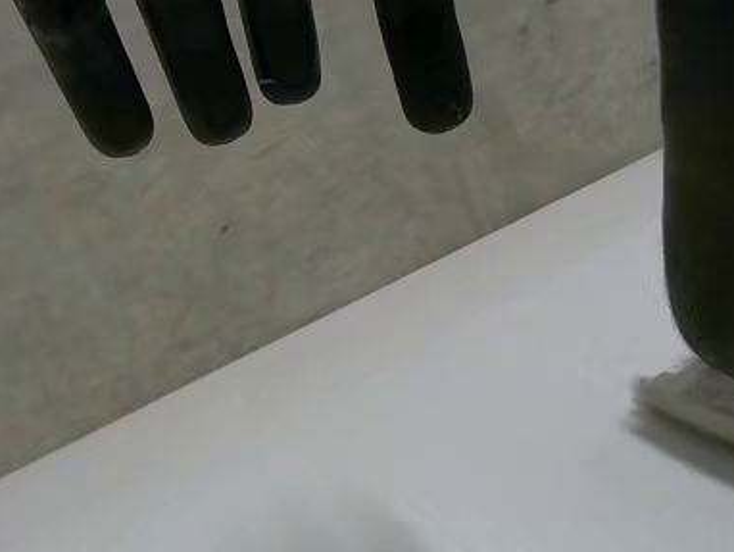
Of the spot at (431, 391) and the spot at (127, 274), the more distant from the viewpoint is the spot at (127, 274).
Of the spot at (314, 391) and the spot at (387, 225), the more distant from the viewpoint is the spot at (387, 225).
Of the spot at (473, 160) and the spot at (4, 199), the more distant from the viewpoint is the spot at (473, 160).
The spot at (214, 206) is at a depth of 597 millimeters.
